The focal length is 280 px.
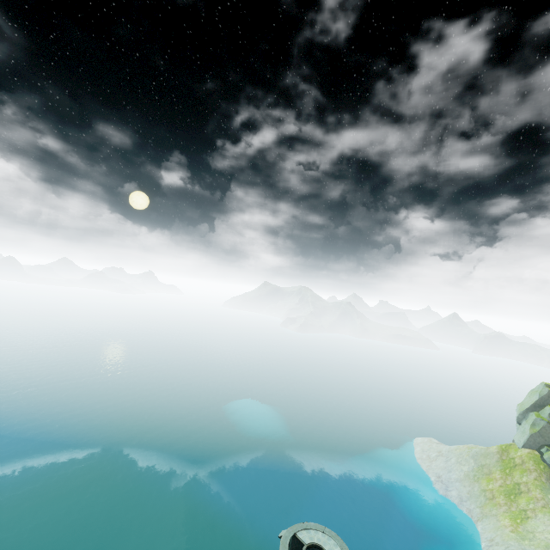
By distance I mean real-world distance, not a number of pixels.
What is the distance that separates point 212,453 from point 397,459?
50.5 metres

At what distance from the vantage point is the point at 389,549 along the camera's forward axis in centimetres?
5125

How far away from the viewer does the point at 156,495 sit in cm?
6044

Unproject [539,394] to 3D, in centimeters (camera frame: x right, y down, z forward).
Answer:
(5901, 2658, 6141)

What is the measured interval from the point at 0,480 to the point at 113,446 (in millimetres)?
22086

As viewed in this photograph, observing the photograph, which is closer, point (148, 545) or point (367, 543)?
point (148, 545)

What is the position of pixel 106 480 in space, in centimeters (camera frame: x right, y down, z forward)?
(-3816, 4675, 6247)

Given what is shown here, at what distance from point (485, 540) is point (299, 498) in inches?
1352

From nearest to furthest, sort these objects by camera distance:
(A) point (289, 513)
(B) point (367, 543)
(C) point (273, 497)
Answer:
1. (B) point (367, 543)
2. (A) point (289, 513)
3. (C) point (273, 497)

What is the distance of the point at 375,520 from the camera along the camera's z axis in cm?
5866

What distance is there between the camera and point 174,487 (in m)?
64.5

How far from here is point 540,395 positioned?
6116cm

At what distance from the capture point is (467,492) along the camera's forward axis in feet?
191

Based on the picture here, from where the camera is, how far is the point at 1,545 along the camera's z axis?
4850 cm

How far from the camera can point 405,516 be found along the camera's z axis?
57.5m

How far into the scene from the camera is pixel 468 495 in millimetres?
57500

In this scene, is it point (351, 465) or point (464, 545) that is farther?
point (351, 465)

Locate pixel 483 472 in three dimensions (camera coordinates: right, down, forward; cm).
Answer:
(4533, 4290, 5981)

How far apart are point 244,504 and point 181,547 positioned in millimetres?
13752

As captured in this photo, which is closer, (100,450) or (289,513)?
(289,513)

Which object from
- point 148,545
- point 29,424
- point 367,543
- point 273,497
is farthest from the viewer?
point 29,424

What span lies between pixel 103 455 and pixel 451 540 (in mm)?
78061

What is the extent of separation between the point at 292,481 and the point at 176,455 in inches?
1251
